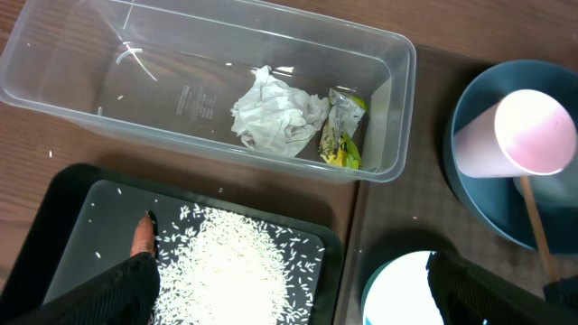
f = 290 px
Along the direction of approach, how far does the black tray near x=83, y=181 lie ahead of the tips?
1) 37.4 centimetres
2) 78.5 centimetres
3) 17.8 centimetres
3
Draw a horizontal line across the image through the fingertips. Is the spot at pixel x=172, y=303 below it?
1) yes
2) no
1
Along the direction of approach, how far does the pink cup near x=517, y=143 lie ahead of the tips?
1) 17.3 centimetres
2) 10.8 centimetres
1
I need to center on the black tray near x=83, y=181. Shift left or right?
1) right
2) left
2
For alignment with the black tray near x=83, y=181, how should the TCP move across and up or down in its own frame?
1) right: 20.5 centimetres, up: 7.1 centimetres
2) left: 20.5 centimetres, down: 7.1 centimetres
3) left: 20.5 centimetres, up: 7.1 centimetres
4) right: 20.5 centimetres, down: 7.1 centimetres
2
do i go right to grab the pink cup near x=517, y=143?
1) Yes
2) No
1
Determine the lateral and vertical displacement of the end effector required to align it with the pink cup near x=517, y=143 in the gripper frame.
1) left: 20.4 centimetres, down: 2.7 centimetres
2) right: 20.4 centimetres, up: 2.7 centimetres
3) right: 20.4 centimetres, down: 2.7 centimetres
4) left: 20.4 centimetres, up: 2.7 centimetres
3
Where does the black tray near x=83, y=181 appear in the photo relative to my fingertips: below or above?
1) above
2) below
1
